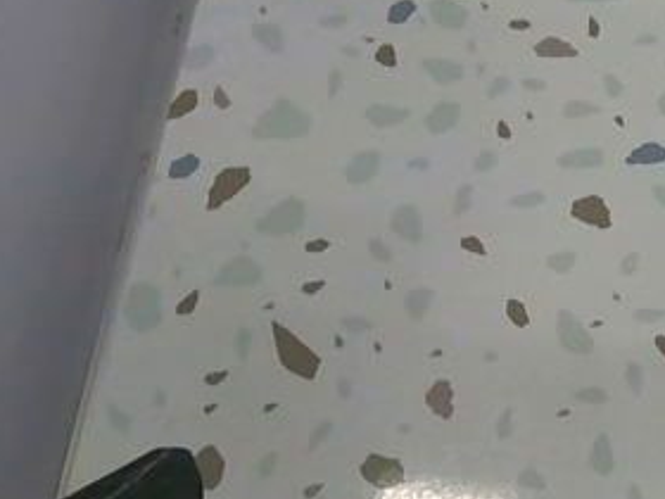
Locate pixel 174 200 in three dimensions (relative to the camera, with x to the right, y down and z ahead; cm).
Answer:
(-7.3, -2.2, 46.2)

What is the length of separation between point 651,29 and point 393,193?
150mm

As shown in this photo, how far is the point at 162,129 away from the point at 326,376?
0.510ft

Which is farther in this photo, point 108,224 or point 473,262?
point 108,224

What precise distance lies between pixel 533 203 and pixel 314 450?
5.78 inches

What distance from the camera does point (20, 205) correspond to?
1.428ft

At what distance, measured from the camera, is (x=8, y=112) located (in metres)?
0.425

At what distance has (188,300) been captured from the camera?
1.440ft

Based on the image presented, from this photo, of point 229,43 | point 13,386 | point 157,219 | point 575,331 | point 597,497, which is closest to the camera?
point 597,497

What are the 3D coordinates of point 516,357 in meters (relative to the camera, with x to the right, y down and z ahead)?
(0.079, 0.047, 0.391)

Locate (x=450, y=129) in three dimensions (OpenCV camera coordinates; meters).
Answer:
(0.056, -0.057, 0.442)

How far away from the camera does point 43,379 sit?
438 millimetres

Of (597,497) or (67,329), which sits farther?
(67,329)

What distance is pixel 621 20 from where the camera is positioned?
0.444 m

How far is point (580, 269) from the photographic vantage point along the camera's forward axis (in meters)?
0.400

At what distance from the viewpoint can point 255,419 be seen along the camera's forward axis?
0.409m

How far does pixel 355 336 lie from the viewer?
1.353 feet

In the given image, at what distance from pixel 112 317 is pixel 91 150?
8.5 centimetres

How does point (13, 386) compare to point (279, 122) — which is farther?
point (279, 122)

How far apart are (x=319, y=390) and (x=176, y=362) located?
0.067 m

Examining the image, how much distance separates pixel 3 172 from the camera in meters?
0.425

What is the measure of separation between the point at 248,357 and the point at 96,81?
161 millimetres

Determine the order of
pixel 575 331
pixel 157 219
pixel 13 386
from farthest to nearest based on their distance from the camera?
pixel 157 219 > pixel 13 386 > pixel 575 331
